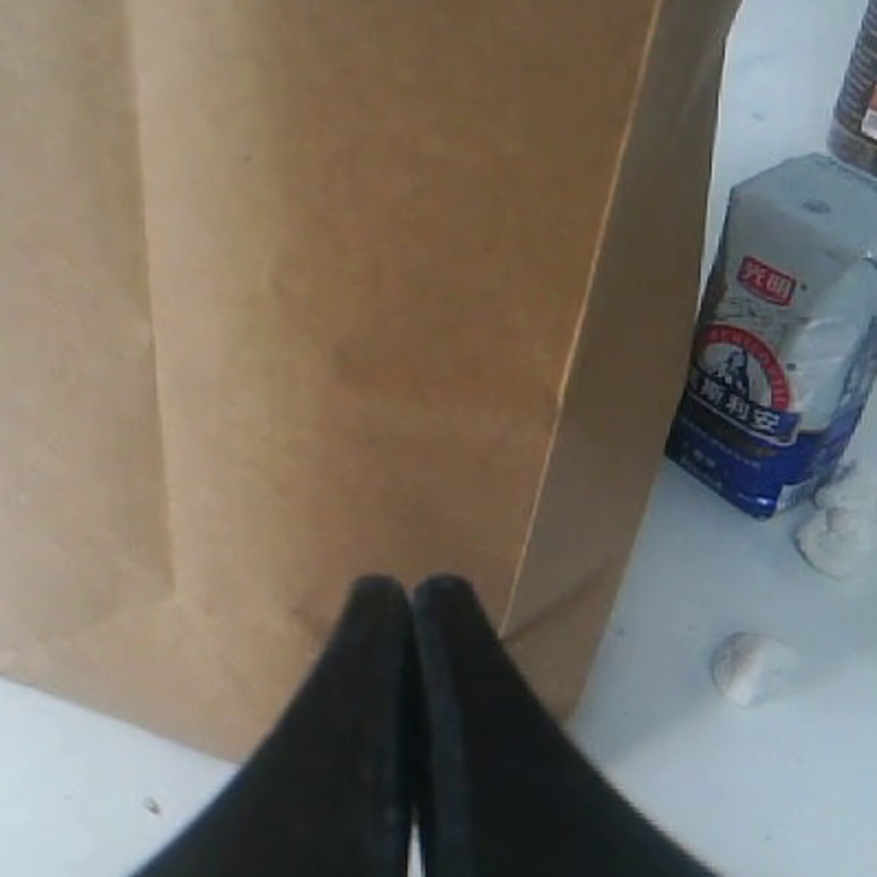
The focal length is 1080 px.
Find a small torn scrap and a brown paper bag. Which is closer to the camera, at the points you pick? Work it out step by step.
Small torn scrap: pixel (752, 664), depth: about 28.5 cm
Brown paper bag: pixel (296, 195), depth: about 16.1 cm
Compare the depths: 16.1 < 28.5
Closer: brown paper bag
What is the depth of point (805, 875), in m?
0.250
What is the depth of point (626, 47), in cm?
13.7
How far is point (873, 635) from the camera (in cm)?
30.5
